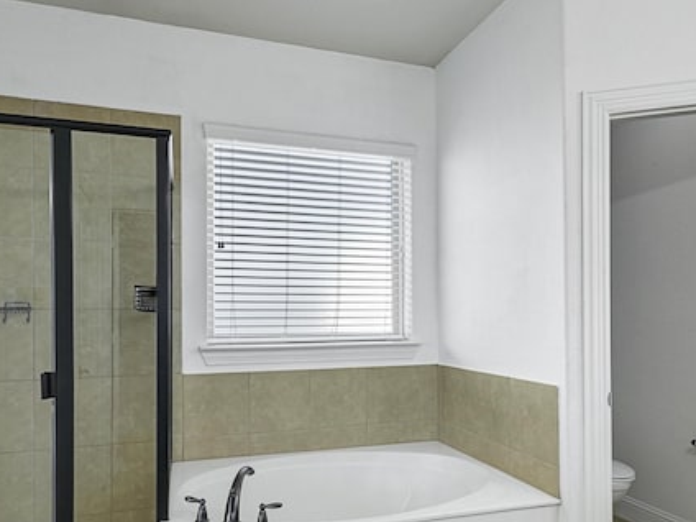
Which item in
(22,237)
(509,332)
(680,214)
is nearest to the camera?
(22,237)

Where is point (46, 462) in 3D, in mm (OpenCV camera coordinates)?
(-1011, 676, 1957)

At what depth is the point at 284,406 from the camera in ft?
9.77

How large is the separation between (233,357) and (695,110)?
2193 mm

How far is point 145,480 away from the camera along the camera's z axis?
2.10 m

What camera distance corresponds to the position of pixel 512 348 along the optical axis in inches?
103

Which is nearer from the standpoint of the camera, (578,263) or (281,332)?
(578,263)

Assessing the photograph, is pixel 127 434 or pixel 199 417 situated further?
pixel 199 417

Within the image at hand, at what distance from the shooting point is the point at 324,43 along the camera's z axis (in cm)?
316

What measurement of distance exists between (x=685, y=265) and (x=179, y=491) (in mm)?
2668

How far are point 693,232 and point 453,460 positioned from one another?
1.66m

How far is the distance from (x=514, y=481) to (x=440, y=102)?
2.03 m

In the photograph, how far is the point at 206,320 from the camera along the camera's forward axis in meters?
2.90

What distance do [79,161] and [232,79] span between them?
1197mm

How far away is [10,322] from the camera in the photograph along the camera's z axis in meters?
1.99

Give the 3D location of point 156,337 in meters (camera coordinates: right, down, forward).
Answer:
(-0.69, 0.28, 2.14)

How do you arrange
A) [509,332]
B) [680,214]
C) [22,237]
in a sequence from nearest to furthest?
[22,237] → [509,332] → [680,214]

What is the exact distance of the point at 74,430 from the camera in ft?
6.52

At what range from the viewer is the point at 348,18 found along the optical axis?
2918mm

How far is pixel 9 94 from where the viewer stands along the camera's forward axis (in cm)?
272

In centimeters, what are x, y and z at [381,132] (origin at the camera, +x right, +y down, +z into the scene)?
(18, -69, 332)

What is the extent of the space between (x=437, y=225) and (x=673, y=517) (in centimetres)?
198

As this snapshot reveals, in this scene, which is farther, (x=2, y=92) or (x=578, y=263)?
(x=2, y=92)
